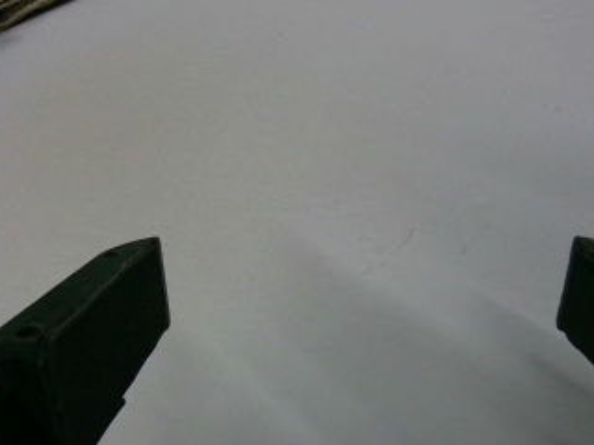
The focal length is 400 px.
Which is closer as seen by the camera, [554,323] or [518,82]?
[554,323]

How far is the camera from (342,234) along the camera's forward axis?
14.5 cm

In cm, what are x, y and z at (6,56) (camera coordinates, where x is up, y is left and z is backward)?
(12.4, 21.6, -31.5)

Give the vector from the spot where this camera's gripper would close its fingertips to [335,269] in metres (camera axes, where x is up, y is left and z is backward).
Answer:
(-0.010, 0.003, -0.027)

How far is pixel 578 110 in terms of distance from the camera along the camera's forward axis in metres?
0.15

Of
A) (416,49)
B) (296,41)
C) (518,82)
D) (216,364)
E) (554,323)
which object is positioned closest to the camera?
(554,323)

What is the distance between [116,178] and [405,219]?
5.41 inches

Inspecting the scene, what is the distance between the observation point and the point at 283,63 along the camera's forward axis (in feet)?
0.71

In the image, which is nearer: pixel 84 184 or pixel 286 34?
pixel 84 184

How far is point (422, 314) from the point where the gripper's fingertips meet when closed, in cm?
3.2

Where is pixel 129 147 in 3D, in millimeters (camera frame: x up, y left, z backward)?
(38, 84, -209)

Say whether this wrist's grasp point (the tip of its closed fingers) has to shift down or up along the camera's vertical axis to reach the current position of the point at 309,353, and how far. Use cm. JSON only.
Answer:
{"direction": "down", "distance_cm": 3.4}

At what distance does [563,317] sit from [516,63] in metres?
0.13

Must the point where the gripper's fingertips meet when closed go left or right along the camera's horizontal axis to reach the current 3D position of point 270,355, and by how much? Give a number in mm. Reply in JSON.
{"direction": "left", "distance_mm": 25}

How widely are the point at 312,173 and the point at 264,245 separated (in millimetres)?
37

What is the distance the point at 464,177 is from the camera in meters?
0.14

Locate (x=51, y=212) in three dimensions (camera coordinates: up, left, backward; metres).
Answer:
(0.005, 0.115, -0.196)

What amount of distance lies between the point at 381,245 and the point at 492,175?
0.161ft

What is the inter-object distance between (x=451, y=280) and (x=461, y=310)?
1.0 cm

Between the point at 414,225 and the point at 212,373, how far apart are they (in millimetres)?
83

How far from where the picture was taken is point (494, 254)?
0.411ft

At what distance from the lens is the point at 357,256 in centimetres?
13.9

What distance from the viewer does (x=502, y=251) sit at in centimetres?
12.5

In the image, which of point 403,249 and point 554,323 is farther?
point 403,249

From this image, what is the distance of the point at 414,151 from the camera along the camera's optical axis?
15.8 centimetres

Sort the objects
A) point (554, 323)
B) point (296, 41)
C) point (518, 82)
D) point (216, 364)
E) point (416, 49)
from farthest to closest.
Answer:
point (296, 41) > point (416, 49) > point (518, 82) > point (216, 364) > point (554, 323)

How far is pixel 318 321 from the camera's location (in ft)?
0.42
